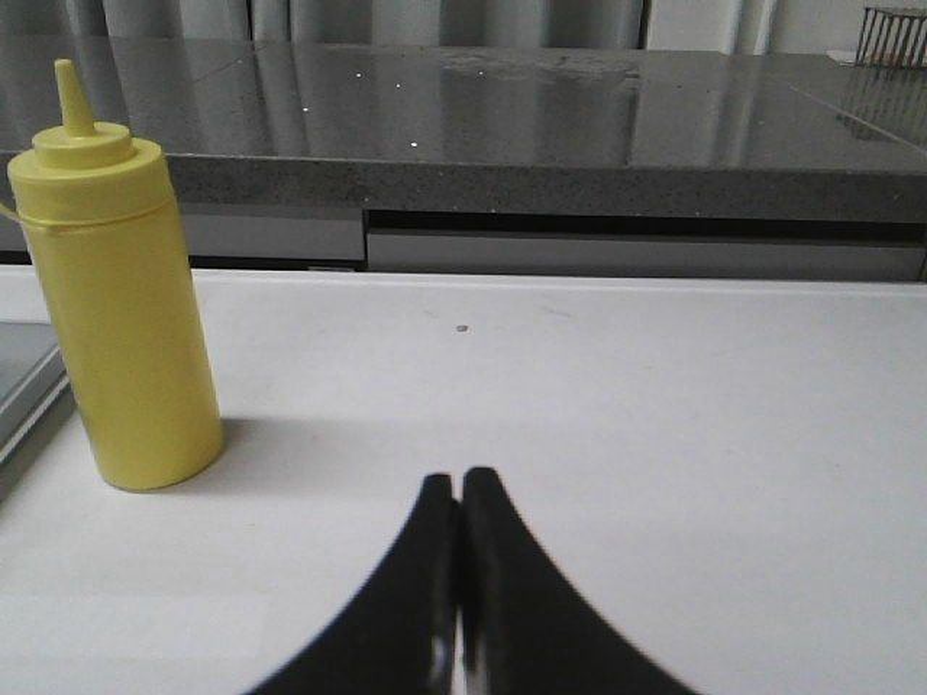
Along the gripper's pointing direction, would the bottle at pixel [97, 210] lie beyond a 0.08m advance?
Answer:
yes
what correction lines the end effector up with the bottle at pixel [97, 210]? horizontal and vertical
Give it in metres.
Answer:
left: 0.149m, up: 0.015m
